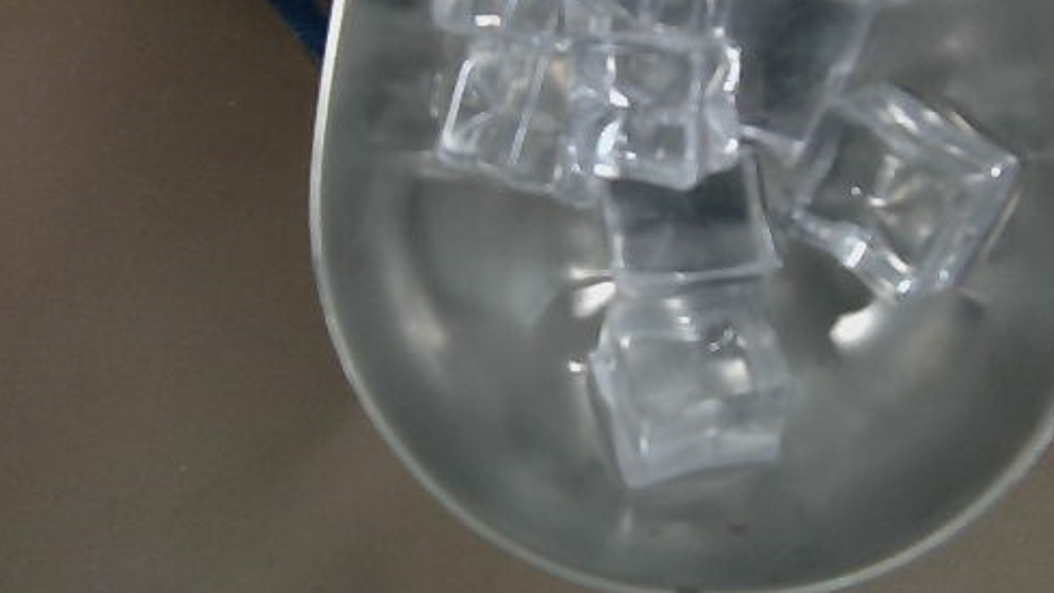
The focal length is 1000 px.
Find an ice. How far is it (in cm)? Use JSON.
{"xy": [899, 186], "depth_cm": 14.1}
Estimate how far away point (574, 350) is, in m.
0.135
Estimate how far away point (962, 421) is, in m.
0.132
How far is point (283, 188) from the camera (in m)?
0.270
